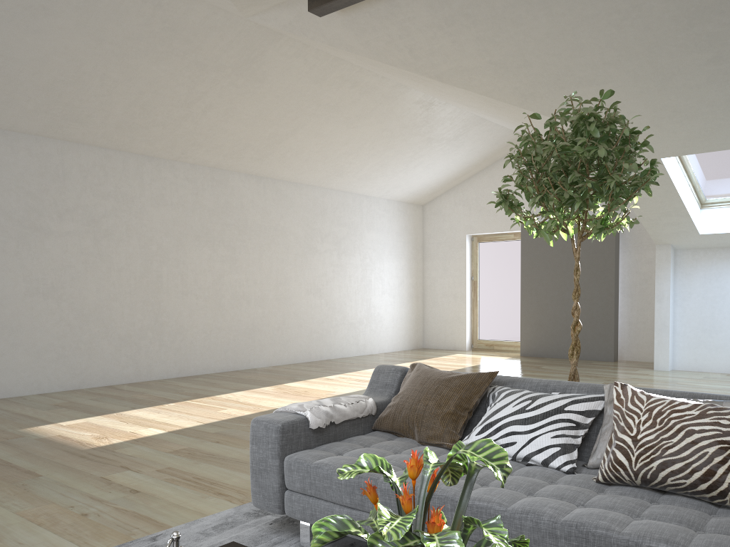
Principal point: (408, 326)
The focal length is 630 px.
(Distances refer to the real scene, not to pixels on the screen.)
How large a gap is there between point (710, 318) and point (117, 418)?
7213 mm

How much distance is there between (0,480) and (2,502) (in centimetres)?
47

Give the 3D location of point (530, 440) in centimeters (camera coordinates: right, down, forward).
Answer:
(47, 44, 243)

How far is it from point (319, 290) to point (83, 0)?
547 cm

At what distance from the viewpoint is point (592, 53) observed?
5.44m

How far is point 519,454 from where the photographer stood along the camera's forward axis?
8.00ft

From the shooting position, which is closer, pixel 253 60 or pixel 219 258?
pixel 253 60

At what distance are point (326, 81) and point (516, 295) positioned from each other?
5408 mm

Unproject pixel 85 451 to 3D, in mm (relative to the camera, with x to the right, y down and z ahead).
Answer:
(-2209, 858, 4328)

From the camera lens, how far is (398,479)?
48.7 inches

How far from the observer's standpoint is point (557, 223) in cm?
302

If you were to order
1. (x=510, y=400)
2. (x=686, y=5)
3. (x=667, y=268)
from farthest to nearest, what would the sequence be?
1. (x=667, y=268)
2. (x=686, y=5)
3. (x=510, y=400)

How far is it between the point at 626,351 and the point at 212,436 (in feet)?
23.5

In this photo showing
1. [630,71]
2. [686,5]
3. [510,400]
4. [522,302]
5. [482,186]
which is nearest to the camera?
[510,400]

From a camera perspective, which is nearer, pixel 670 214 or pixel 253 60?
pixel 253 60

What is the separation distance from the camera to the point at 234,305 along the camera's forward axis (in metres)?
8.82

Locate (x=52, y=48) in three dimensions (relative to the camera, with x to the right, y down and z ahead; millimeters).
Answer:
(-3184, -2478, 5653)

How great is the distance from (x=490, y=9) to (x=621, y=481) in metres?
4.39

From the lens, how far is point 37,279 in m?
6.80

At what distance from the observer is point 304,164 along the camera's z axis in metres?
9.18

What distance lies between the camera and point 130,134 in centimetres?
724

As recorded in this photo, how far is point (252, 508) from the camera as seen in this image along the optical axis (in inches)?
123

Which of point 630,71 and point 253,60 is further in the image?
point 253,60
